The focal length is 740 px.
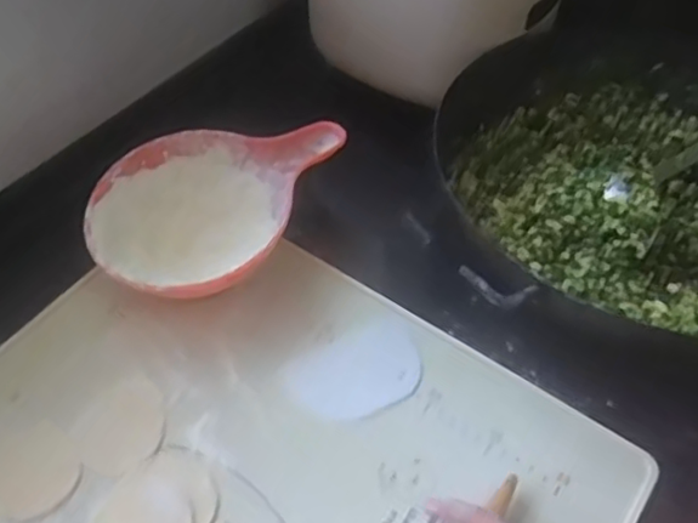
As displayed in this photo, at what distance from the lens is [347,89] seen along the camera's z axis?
33.69 inches

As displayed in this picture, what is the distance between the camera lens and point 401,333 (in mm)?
601

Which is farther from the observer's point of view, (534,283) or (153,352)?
(153,352)

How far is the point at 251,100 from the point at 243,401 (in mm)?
423

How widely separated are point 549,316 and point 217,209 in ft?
0.938

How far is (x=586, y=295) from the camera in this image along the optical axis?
55.5 centimetres

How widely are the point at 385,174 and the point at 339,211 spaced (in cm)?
7.4

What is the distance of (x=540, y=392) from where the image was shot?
1.877 feet

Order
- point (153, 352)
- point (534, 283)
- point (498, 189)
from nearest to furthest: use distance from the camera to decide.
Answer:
point (534, 283) < point (153, 352) < point (498, 189)

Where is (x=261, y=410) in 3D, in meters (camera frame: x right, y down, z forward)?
(-0.066, 0.110, 0.560)

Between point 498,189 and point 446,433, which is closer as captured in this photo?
point 446,433

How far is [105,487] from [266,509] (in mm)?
113

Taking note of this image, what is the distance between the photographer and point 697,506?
0.569 meters

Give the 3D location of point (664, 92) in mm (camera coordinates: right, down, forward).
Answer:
(300, -164, 730)

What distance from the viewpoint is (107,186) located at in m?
0.618

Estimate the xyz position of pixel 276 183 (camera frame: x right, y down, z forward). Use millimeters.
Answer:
(-64, -69, 640)

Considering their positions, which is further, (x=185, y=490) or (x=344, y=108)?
(x=344, y=108)

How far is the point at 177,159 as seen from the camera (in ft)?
2.145

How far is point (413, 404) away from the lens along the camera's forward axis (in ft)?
1.857

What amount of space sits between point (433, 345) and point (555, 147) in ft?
0.800

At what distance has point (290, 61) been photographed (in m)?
0.844

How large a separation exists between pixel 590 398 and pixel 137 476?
0.333 m

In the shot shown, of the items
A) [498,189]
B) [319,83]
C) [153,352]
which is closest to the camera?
[153,352]
